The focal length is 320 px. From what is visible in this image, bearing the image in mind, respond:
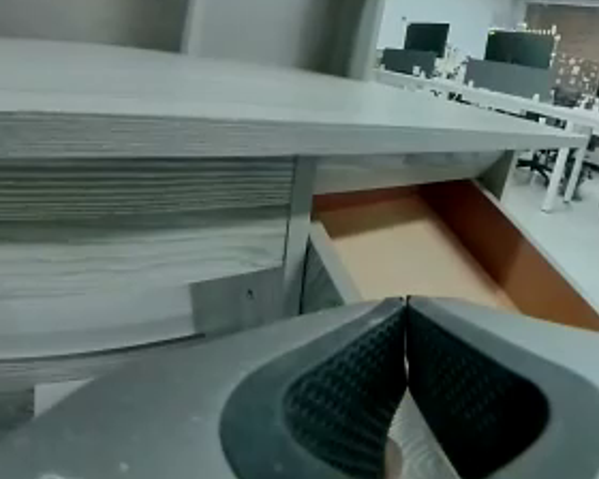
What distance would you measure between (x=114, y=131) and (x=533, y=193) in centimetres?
294.7

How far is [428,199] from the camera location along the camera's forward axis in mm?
324

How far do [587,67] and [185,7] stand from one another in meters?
2.57

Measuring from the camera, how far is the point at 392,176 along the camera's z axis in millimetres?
217

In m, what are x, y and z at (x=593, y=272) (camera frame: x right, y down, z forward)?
(1.461, 0.278, 1.266)

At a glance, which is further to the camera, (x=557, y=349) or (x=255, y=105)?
(x=255, y=105)

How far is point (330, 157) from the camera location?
170mm

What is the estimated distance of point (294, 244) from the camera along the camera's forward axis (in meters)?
0.18

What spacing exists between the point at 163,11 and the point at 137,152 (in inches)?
17.87

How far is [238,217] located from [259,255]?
0.03 meters

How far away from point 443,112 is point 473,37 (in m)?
4.79

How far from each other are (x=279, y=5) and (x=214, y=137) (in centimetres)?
49.1

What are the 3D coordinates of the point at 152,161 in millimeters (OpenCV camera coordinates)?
(-57, -27, 122)

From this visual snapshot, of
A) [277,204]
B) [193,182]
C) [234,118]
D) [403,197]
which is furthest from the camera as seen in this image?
[403,197]

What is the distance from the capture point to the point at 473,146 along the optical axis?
143mm

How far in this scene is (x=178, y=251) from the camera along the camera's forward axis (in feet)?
0.49

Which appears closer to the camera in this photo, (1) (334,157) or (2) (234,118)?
(2) (234,118)

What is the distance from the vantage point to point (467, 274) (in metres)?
0.27

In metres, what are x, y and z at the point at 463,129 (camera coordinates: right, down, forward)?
(0.078, -0.051, 0.135)

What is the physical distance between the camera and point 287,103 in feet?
0.42

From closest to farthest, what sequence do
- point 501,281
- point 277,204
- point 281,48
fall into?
point 277,204 → point 501,281 → point 281,48

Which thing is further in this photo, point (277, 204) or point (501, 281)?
point (501, 281)

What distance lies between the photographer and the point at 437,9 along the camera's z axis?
10.093ft
